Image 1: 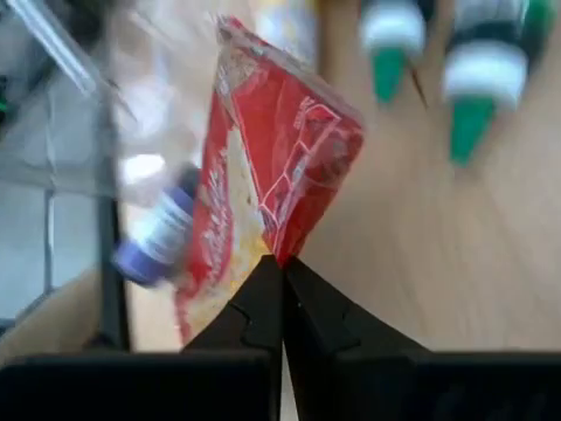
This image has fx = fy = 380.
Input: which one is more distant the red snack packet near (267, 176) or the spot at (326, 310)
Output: red snack packet near (267, 176)
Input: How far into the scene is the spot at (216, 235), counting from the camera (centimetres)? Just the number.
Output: 13.7
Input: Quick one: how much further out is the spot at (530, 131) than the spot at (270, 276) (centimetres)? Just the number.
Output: 6.9
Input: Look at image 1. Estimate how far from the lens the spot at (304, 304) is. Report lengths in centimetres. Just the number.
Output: 7.6
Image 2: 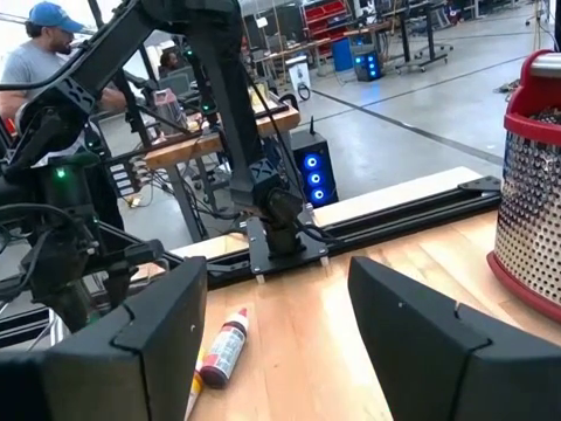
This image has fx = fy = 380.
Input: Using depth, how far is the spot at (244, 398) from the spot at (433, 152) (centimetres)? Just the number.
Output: 291.6
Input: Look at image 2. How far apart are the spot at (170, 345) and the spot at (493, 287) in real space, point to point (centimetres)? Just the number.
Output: 50.1
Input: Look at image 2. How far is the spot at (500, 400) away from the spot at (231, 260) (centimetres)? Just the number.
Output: 62.2
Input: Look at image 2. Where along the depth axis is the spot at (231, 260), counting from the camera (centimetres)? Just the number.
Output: 66.3
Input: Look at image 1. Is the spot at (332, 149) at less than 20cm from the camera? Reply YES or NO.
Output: YES
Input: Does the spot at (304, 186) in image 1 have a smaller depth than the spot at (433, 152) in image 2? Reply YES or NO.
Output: YES
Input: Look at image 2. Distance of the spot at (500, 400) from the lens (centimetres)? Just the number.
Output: 5.5
